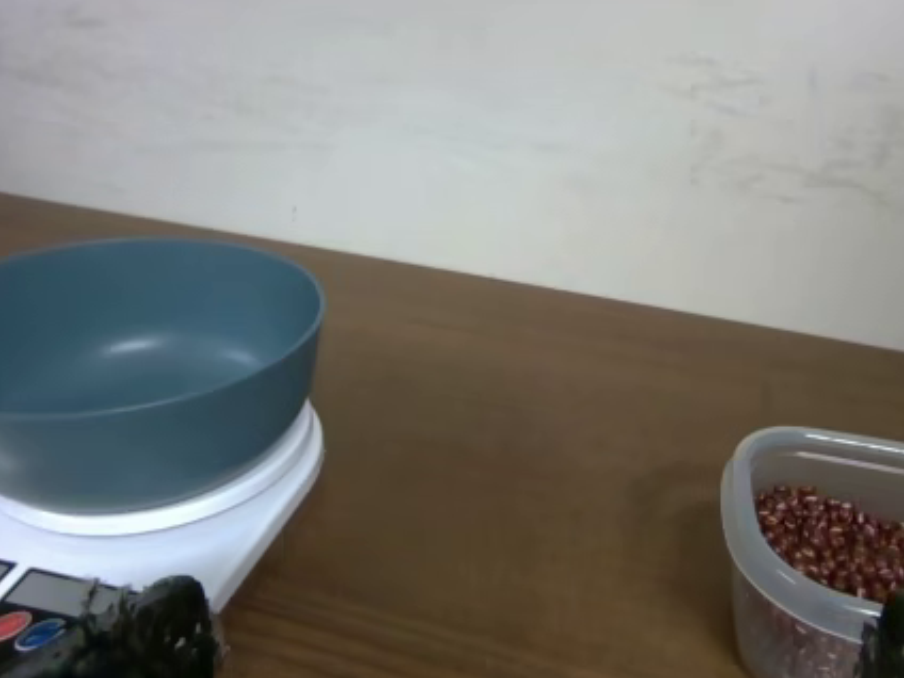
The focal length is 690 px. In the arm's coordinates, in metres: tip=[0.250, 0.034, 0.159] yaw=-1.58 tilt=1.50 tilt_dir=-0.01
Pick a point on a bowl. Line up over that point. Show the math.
Bowl: at (92, 367)
Where the gripper would land: below the picture
Gap right in the picture ≈ -0.227 m
Gap up in the picture ≈ 0.243 m
Picture right, in the arm's axes = (cos(yaw), sin(yaw)) = (cos(-1.58), sin(-1.58)) = (-0.009, -1.000)
Picture up, in the arm's axes = (-sin(yaw), cos(yaw)) = (1.000, -0.009)
Move = gap right × picture right + gap up × picture up = -0.227 × (-0.009, -1.000) + 0.243 × (1.000, -0.009) = (0.245, 0.225) m
Target = tip + move = (0.250, 0.034) + (0.245, 0.225) = (0.495, 0.259) m
Distance to move = √(0.245² + 0.225²) = 0.333 m
Lined up before the move (within 0.02 m)? 0.333 ≥ 0.02, so no
